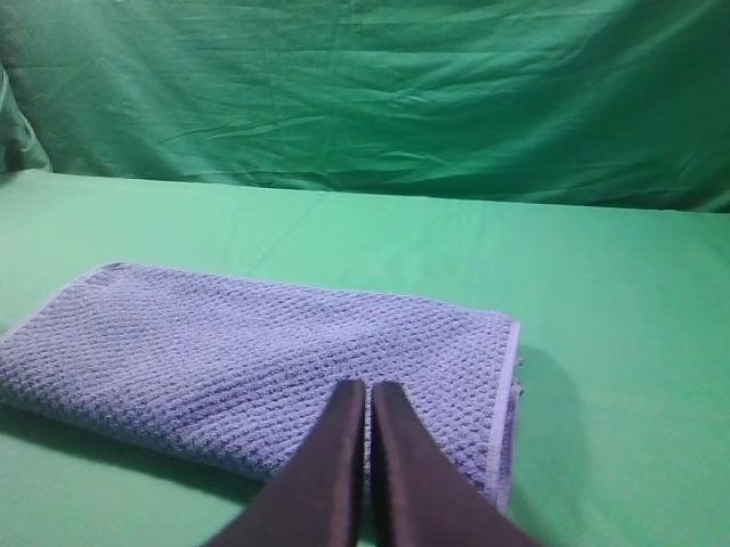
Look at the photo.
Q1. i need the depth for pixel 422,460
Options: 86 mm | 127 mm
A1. 86 mm

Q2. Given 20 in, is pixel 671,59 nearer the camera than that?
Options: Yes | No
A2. No

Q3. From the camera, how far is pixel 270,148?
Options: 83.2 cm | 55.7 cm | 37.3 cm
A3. 83.2 cm

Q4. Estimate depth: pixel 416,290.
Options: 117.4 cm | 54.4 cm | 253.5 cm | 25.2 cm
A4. 54.4 cm

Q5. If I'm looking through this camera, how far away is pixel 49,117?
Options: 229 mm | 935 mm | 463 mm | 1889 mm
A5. 935 mm

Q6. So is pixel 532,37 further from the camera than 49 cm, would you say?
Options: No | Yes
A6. Yes

